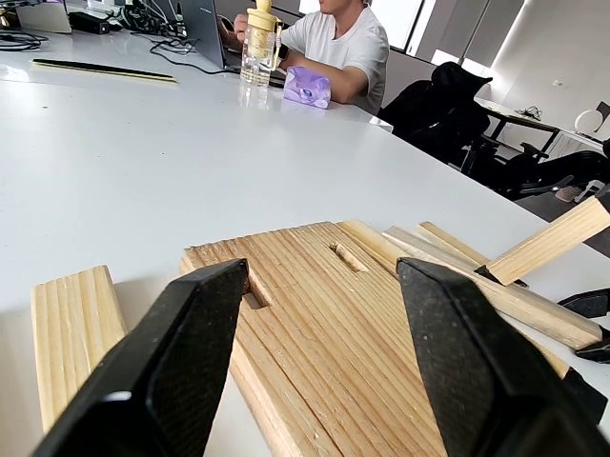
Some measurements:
What's the distance between the seat board at (324, 324) and point (311, 258)? 62 mm
